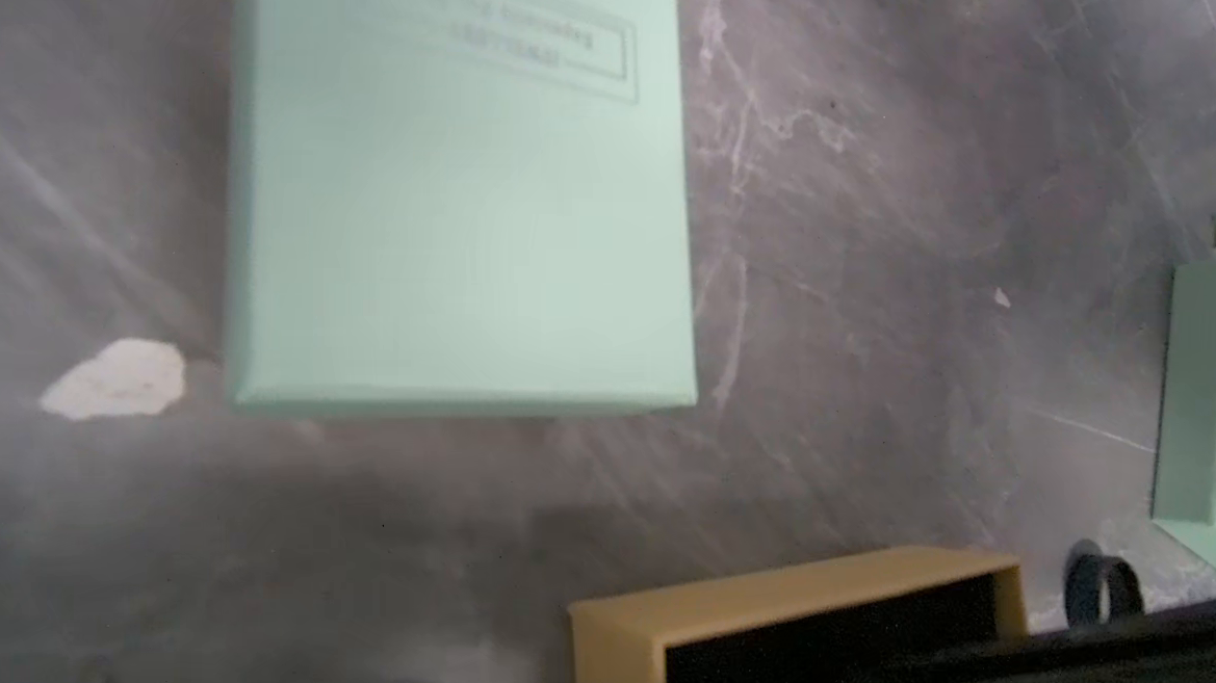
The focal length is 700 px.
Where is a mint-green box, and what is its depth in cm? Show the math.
Position in the image: (461, 267)
Edges: (233, 82), (679, 82)
Span in pixels = 679 - 233 = 446 px
True span ≈ 5.0 cm
Distance = focal length * true span / span in pixels = 700 * 5.0 / 446 = 7.8 cm
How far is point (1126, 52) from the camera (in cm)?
21.8
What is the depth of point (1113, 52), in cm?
21.4
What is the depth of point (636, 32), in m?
0.09
